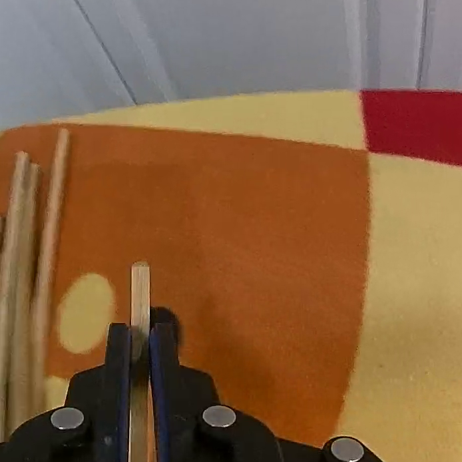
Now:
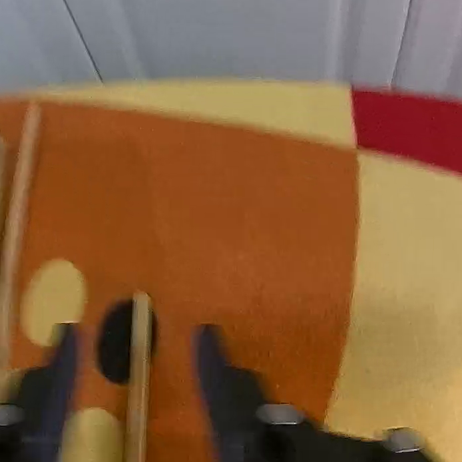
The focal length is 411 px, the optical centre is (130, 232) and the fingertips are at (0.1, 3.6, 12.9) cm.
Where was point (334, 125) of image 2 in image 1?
[345, 129]
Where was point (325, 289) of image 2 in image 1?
[339, 287]
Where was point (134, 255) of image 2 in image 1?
[159, 265]
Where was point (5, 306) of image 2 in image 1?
[41, 320]
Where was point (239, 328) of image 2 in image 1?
[258, 329]
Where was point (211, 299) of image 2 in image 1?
[231, 303]
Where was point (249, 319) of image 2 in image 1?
[267, 320]
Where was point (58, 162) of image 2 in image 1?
[87, 182]
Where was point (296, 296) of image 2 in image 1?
[311, 295]
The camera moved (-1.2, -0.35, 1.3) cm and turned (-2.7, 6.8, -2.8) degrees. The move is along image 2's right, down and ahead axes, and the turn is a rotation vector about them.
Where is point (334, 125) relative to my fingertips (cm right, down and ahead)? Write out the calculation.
Same point in image 1: (345, 129)
Lens distortion: too large to triangulate
Depth ≈ 18.6 cm
Right of the camera ≈ 10.4 cm
Down from the camera ≈ -5.5 cm
Offset = (right, down, depth) − fingertips = (10.4, -5.5, 18.6) − (0.1, 3.6, 12.9) = (10.3, -9.1, 5.7) cm
Between the fingers? no
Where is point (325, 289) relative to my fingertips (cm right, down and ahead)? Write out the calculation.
Same point in image 1: (339, 287)
Lens distortion: noticeable, but triangulation still works here
Without the rotation = (339, 287) rotated by (2.7, -6.8, 2.8) degrees = (278, 274)
Parallax in x = 278 − 325 = -47 px
Pixels from centre = 278 − 130 = 148 px
Depth = (focal length × move right − pixels from centre × move ahead) / parallax = (411 × (-1.2) − 148 × 1.3) / (-47) = (-493.2 − 192.4) / (-47) = -685.6 / (-47) = 14.6 cm
Right of the camera ≈ 7.6 cm
Down from the camera ≈ 2.2 cm
Offset = (right, down, depth) − fingertips = (7.6, 2.2, 14.6) − (0.1, 3.6, 12.9) = (7.5, -1.4, 1.7) cm
Between the fingers? no
